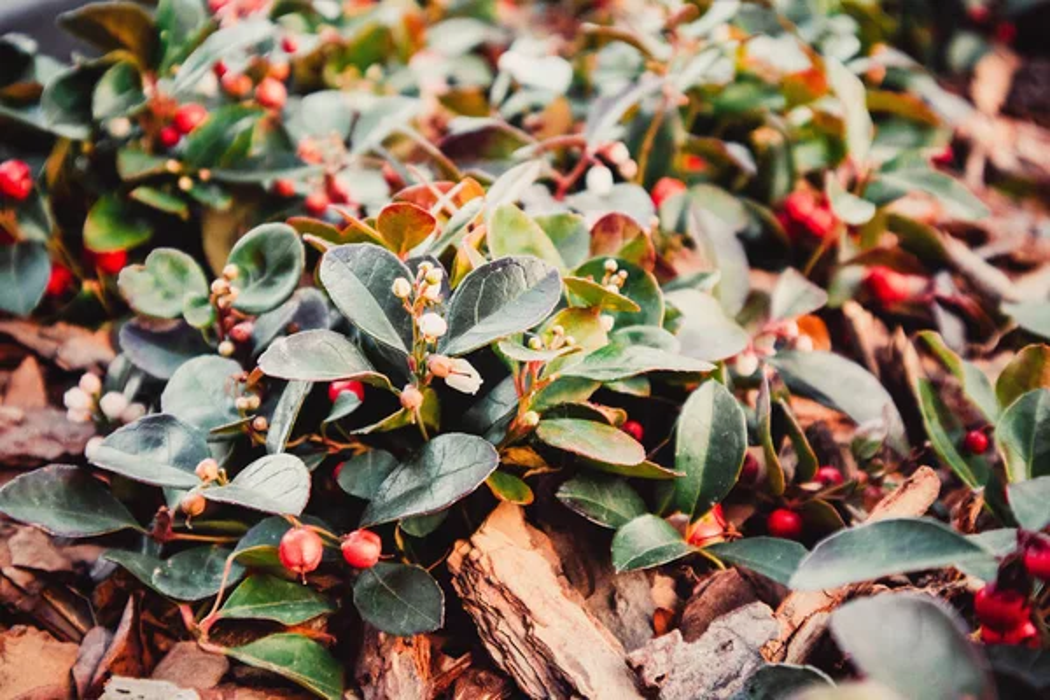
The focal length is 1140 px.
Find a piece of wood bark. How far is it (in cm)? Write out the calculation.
Position in the image: (821, 604)
Opposite edges: (770, 662), (933, 471)
Size in pixels = sqrt((933 - 770)^2 + (662 - 471)^2) = 251 px
Physical size ≈ 4.9 cm
Depth = focal length * physical size / size in pixels = 1140 * 4.9 / 251 = 22.3 cm
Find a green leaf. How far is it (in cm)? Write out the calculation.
Position in the image: (884, 553)
Opposite edges: (798, 567), (980, 546)
Size in pixels = sqrt((980 - 798)^2 + (567 - 546)^2) = 183 px
Physical size ≈ 3.0 cm
Depth = focal length * physical size / size in pixels = 1140 * 3.0 / 183 = 18.7 cm
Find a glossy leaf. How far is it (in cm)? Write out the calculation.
Position in the image: (433, 478)
Opposite edges: (361, 518), (490, 445)
Size in pixels = sqrt((490 - 361)^2 + (518 - 445)^2) = 148 px
Physical size ≈ 2.8 cm
Depth = focal length * physical size / size in pixels = 1140 * 2.8 / 148 = 21.6 cm
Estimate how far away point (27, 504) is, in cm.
22.9
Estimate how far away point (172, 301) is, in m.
0.26
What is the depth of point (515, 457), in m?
0.23
